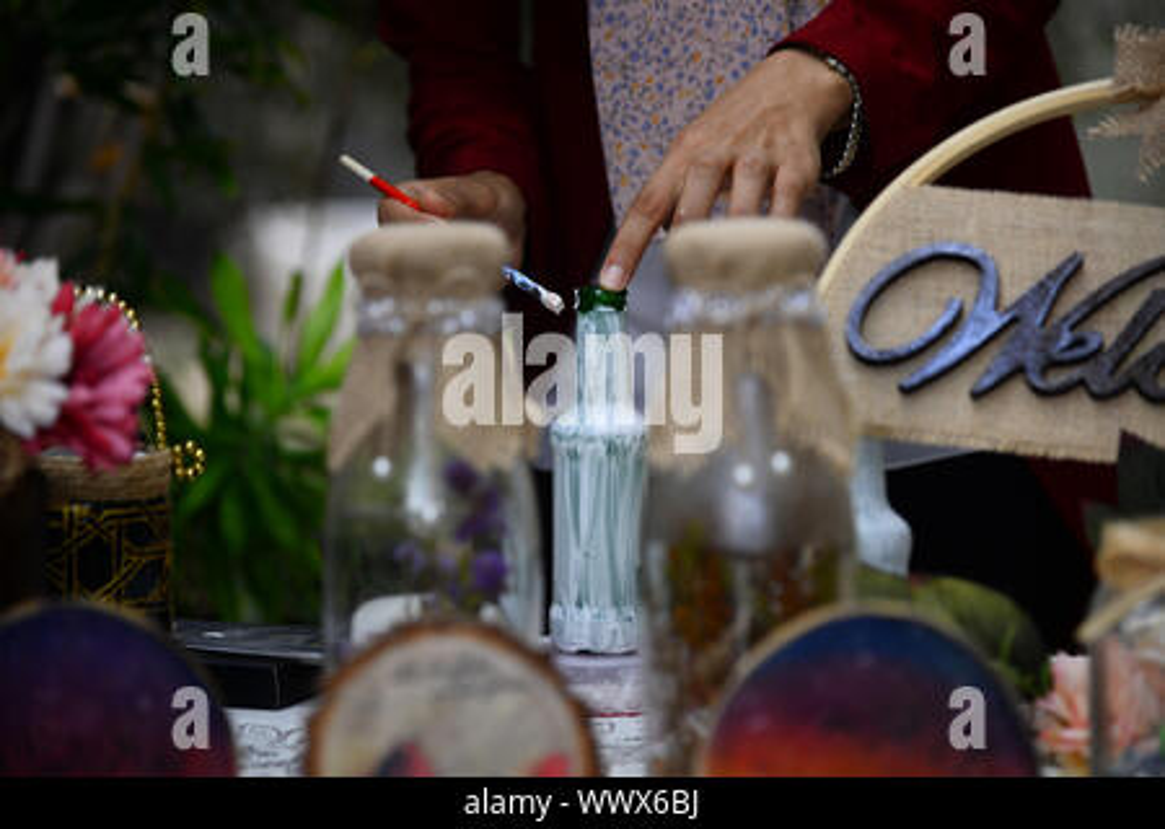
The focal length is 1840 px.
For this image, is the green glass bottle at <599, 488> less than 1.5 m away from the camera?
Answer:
Yes.
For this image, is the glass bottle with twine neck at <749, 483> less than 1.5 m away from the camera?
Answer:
Yes.
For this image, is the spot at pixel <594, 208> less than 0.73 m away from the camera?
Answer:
No.
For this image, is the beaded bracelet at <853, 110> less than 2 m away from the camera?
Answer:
Yes.
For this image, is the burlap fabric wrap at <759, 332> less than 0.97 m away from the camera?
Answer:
Yes.
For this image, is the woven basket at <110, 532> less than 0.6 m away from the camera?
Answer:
No.
